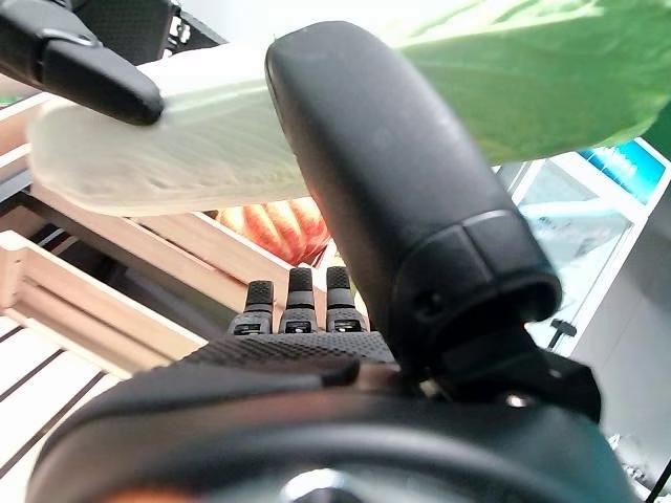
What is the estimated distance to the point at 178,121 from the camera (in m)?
0.146

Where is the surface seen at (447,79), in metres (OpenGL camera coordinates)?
(0.046, 0.067, -0.126)

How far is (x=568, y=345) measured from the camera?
110.0 centimetres

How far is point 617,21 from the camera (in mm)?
126

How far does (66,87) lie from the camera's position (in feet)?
0.430

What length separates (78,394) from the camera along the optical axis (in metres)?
0.447

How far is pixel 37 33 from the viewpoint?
12.5 cm

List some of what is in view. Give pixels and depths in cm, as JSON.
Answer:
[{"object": "stalk", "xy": [210, 136], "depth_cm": 14.8}]

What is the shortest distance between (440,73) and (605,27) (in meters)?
0.072

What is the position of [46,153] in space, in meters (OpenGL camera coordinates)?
(-0.144, 0.047, -0.157)

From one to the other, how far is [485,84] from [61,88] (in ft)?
0.587

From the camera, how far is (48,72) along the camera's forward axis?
12.9 cm

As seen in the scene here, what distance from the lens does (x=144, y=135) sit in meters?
0.150
